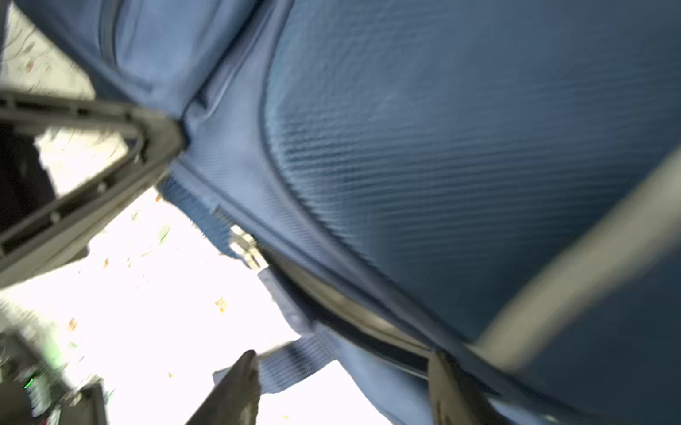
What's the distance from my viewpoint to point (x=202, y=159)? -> 107 millimeters
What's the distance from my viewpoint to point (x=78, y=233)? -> 109 millimeters
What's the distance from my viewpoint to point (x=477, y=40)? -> 64 millimeters
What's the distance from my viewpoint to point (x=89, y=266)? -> 334 millimeters
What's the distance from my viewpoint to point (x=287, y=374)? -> 218 millimeters
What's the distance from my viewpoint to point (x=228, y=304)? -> 245 millimeters
